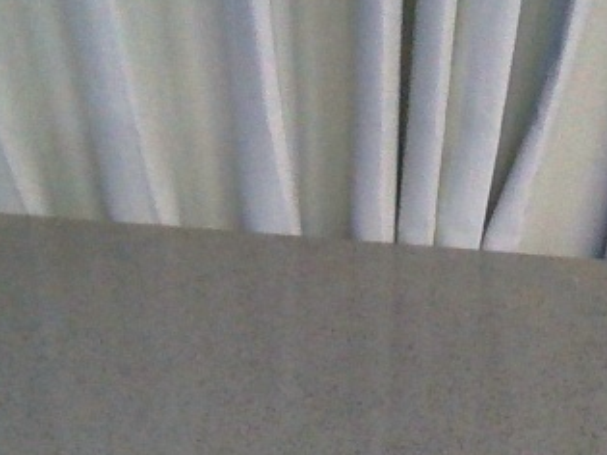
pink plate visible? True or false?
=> False
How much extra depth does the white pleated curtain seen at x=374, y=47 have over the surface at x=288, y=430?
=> 6 inches
